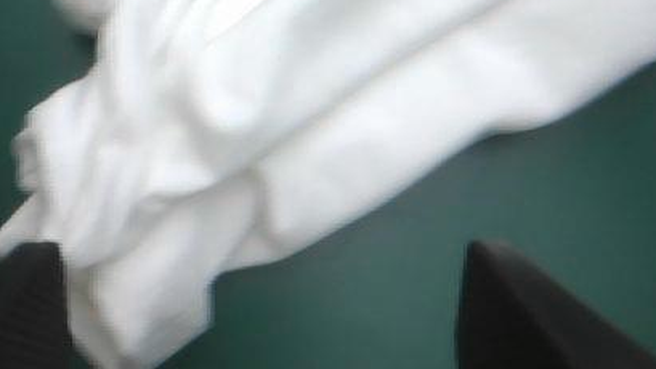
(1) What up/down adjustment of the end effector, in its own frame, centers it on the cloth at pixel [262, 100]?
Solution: 1.7 in down
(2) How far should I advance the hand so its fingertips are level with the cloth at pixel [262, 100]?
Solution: 7.6 in
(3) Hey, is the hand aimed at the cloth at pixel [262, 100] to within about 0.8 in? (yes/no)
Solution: no
